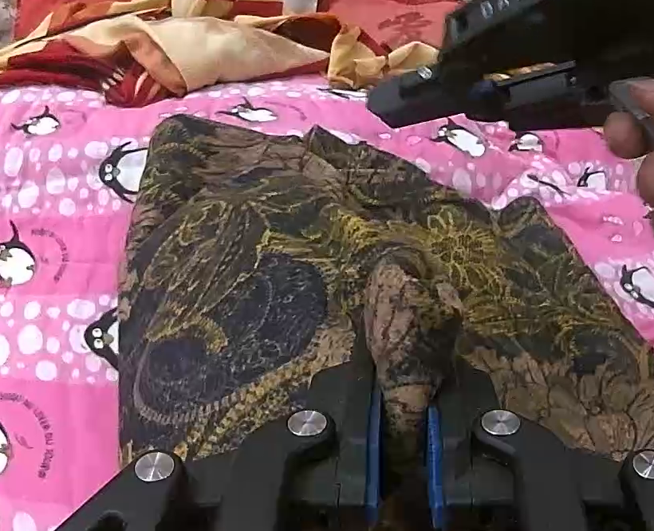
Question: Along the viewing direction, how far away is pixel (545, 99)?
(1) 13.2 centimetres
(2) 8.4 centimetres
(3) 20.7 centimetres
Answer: (3) 20.7 centimetres

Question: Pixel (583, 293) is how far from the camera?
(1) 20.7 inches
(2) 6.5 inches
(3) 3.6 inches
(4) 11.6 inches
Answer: (4) 11.6 inches

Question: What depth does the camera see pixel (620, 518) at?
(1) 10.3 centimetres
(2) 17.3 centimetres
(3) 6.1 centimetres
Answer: (3) 6.1 centimetres

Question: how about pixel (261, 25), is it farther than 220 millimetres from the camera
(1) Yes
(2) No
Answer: (1) Yes

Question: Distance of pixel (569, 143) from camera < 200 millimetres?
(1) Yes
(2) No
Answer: (2) No

